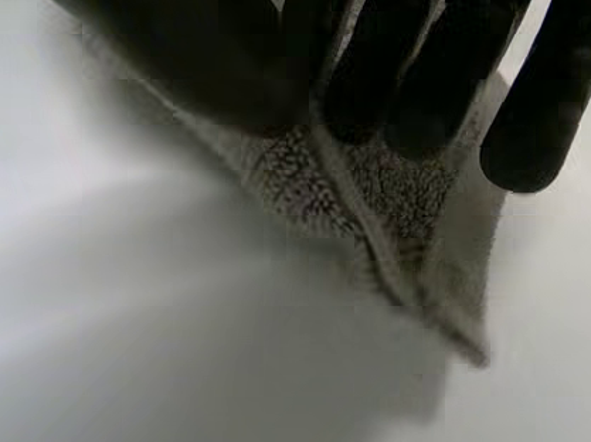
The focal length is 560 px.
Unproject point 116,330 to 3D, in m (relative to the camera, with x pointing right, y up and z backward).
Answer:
(-0.061, -0.038, -0.201)

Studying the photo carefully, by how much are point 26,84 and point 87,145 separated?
44 millimetres

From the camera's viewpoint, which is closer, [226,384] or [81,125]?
[226,384]

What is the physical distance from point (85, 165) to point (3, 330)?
2.83 inches

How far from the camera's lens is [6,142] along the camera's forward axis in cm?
23.4

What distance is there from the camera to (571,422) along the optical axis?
0.209 metres

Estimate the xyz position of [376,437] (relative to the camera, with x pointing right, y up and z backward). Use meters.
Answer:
(0.028, -0.074, -0.195)

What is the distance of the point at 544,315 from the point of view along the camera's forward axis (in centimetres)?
23.2

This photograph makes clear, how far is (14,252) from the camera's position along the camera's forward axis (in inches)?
8.25

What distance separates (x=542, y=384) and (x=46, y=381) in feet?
0.586

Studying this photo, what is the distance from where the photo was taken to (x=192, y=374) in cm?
19.7

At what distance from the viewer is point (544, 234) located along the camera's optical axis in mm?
258

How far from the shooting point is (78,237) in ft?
0.712

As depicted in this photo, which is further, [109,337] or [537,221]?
[537,221]

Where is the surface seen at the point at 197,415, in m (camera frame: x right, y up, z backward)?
(-0.031, -0.064, -0.190)

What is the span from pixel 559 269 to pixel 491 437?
8.8 cm

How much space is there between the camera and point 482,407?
206 millimetres

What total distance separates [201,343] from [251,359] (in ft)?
0.060

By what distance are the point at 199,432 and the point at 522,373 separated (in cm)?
12.4

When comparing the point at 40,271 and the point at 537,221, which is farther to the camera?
the point at 537,221

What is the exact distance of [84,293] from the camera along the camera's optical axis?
0.206m
